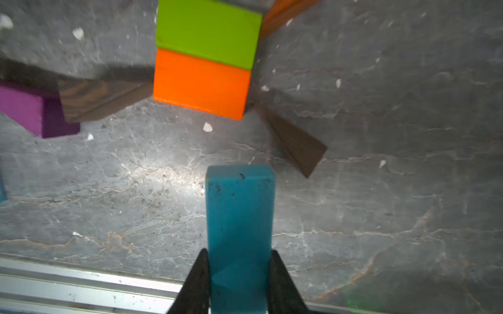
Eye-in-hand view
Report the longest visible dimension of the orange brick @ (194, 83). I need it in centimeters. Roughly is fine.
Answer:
6
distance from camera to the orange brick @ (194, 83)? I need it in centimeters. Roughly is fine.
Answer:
11
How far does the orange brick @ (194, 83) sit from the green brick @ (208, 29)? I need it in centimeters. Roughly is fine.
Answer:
3
